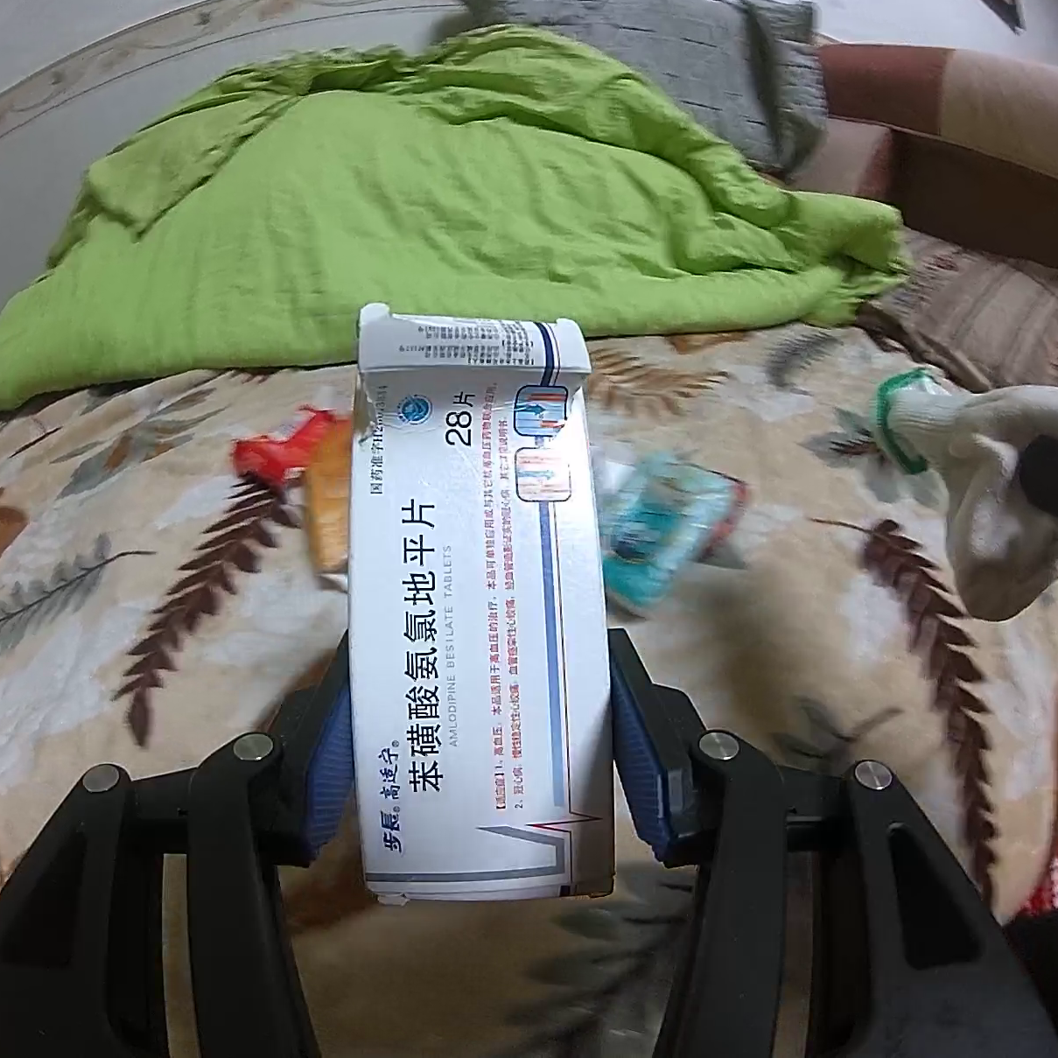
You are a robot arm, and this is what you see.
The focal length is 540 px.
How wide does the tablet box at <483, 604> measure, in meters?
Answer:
Looks like 0.05m.
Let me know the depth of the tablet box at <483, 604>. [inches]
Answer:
Somewhere near 4in.
